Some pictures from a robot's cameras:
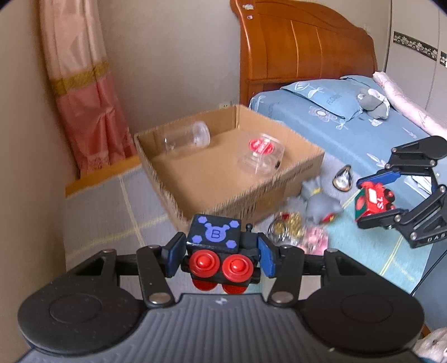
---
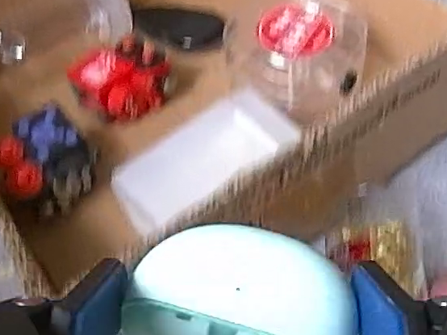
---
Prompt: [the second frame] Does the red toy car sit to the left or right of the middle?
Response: left

